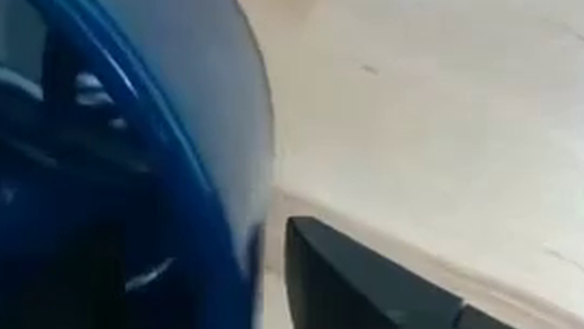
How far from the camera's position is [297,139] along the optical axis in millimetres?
150

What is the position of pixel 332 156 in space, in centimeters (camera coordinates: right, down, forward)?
(0.8, -0.2, 15.2)

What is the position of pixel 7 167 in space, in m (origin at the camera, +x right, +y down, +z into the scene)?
(-0.062, 0.001, 0.146)

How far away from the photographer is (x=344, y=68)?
0.145 m

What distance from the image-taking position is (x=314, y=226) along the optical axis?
0.340ft

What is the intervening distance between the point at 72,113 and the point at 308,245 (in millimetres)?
70

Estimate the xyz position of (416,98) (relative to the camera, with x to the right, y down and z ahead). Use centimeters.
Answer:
(2.4, -1.3, 14.7)

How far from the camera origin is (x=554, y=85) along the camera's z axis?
0.481ft

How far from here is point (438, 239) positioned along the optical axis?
158 mm

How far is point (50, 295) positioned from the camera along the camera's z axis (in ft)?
0.248

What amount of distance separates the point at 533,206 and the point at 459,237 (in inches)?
0.61

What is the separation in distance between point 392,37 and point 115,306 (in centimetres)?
8.1

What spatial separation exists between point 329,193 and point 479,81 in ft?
0.122

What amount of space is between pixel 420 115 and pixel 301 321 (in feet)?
0.204

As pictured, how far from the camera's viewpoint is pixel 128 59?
6.6 cm

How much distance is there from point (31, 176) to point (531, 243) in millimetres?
106

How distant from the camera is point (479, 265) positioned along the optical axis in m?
0.160

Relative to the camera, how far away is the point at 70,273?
8.1cm
